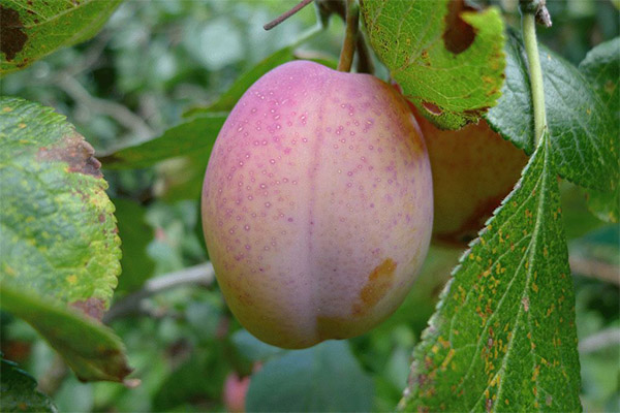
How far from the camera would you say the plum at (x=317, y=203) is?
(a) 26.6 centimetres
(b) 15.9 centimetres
(b)
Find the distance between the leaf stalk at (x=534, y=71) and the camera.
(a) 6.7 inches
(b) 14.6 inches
(a)
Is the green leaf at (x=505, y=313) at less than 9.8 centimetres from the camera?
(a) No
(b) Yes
(a)
